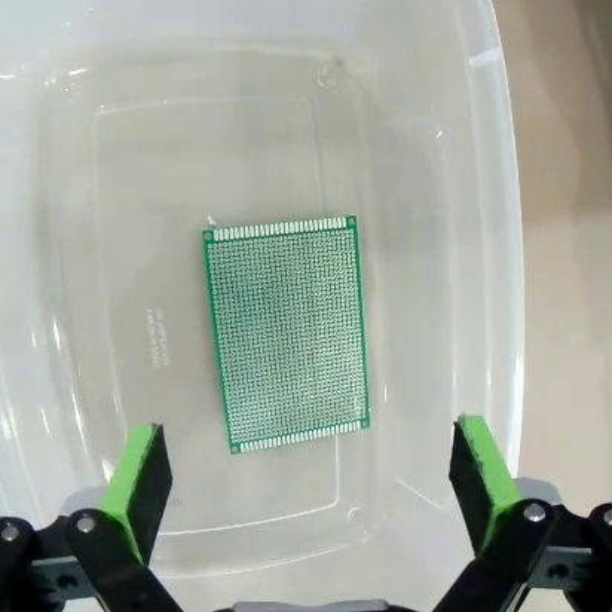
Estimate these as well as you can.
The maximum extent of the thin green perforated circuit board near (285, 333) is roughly 120 millimetres.
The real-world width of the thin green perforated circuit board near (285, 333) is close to 79 millimetres.
